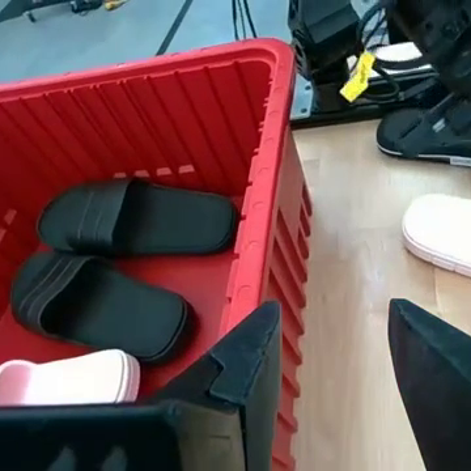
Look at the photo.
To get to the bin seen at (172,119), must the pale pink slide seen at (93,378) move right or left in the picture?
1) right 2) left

1) right

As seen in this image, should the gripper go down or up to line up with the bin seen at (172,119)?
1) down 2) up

2) up

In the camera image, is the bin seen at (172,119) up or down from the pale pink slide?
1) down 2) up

2) up

